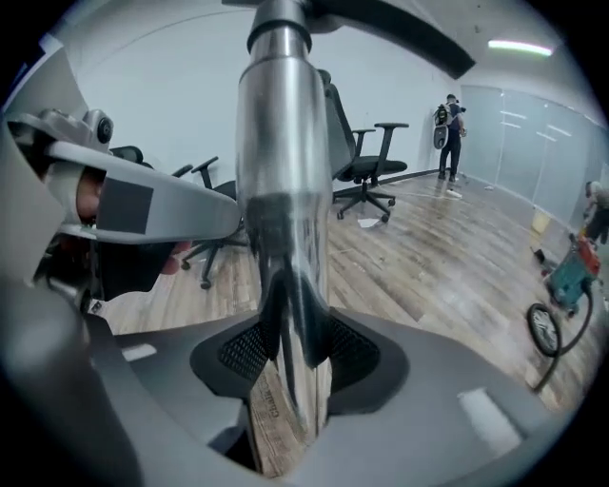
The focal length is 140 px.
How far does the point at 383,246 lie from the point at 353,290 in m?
0.399

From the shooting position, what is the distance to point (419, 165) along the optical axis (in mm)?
2086

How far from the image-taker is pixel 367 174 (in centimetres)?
98.3

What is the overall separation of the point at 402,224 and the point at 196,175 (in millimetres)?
1733

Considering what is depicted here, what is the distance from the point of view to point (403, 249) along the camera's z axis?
0.797 m

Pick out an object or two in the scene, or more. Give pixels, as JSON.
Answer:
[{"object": "tube", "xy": [281, 189]}]

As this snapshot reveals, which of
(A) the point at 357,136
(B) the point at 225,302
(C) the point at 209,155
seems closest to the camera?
(B) the point at 225,302

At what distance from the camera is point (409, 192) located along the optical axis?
61.13 inches

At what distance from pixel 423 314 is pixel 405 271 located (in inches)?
10.00

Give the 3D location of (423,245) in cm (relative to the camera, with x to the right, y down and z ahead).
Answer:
(80.8, 5.2, 78.4)

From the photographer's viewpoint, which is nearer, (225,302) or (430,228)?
(225,302)

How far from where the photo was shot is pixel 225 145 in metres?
0.975

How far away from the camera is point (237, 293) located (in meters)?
0.735

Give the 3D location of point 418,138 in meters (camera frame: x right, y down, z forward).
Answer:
(2.003, -1.723, 1.768)

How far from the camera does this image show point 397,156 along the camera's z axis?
1775 mm

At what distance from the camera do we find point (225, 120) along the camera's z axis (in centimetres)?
87.9

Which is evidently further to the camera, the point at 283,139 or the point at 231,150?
the point at 231,150

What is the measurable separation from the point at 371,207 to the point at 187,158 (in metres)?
1.709
